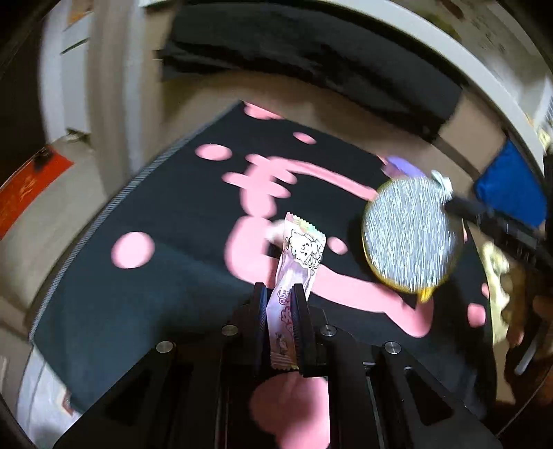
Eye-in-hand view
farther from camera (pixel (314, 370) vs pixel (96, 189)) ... Pixel (96, 189)
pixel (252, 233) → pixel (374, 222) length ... 5 in
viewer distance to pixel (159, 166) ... 9 in
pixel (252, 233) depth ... 8 in
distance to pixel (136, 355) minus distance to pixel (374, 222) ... -3 in
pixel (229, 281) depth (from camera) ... 7 in
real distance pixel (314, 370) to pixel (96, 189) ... 36 in
